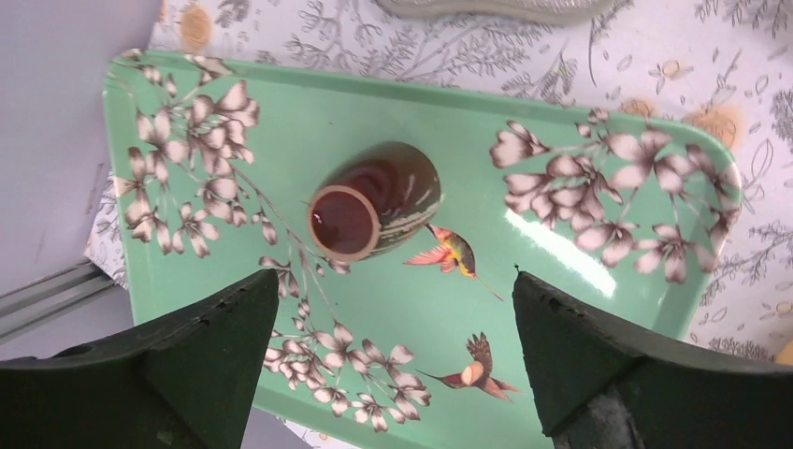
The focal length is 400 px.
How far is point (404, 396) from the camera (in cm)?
34.1
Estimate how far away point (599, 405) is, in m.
0.084
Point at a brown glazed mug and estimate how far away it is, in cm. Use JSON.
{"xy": [375, 201], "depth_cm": 20.2}
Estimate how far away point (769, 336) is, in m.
0.246
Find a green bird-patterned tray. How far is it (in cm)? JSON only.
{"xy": [593, 194], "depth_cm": 24.8}
